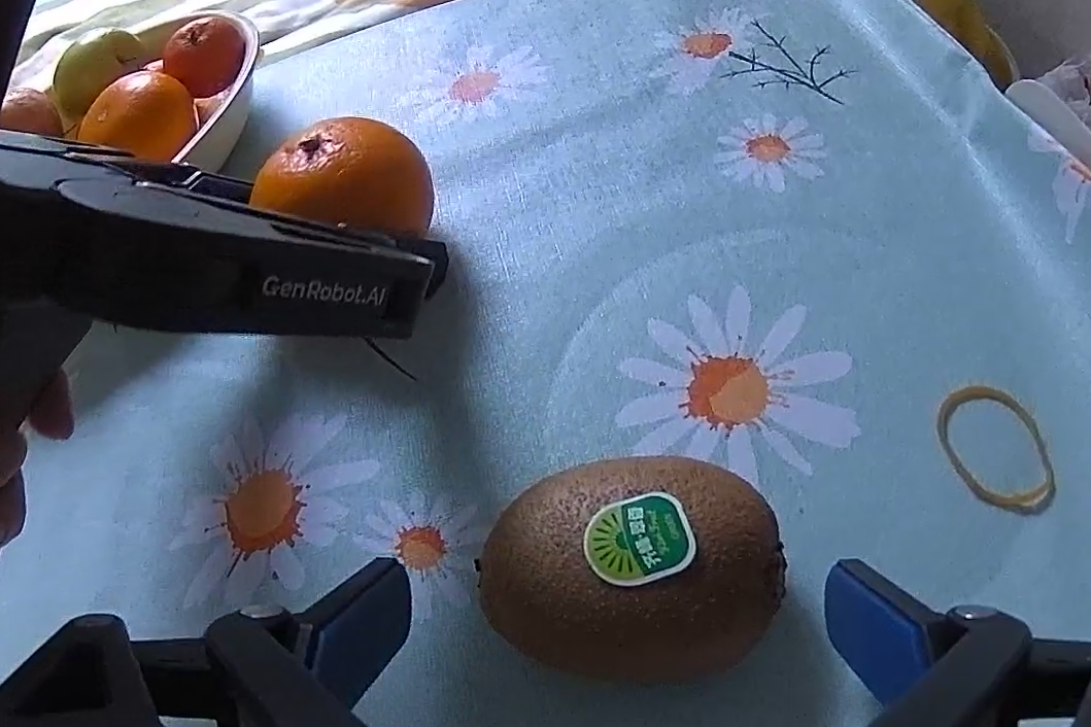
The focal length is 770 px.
Question: Which side of the apple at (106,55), right or left, should a spoon go if it must sit between the apple and the kiwi in the picture?
Answer: right

Question: In photo terms, if a rope tied to the orange at (346,170) is pulled rightwards, does the orange at (346,170) move away from the centre or toward the centre?
Answer: toward the centre

Question: In image pixels, stepping by dx = x of the kiwi minus x of the orange at (346,170) moves you which way, right or left?
Answer: right

Question: Suppose you skip the kiwi except when it is farther from the camera than the orange at (346,170). Do you skip the kiwi?
Answer: yes

Question: If you crop this photo from the top edge downward, is the kiwi the last of the two to be cut away, compared with the orange at (346,170)?
Answer: yes

Question: After a quarter turn to the left, which edge would the apple be closer to, the top or bottom?
Answer: bottom

